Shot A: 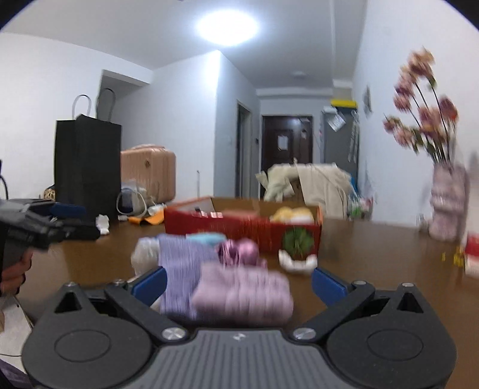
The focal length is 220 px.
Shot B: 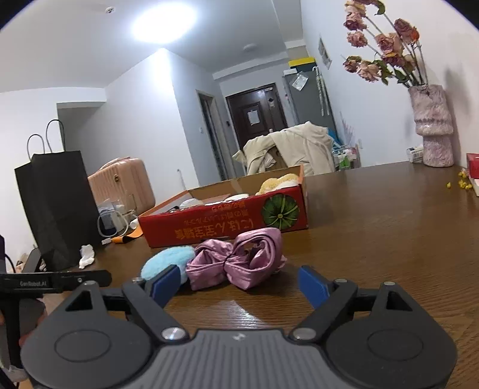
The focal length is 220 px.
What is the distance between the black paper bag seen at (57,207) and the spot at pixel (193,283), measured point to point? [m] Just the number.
0.5
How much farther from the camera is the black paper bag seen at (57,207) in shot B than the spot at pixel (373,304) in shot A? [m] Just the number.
0.4
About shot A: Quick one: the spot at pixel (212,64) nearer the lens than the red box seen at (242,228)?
Nope.
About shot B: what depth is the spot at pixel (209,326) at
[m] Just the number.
0.2
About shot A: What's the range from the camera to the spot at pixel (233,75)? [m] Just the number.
3.2
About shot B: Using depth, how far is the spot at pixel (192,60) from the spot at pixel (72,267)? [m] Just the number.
4.0
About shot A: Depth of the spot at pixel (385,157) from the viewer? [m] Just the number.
1.5
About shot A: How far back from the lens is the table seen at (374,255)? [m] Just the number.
0.4
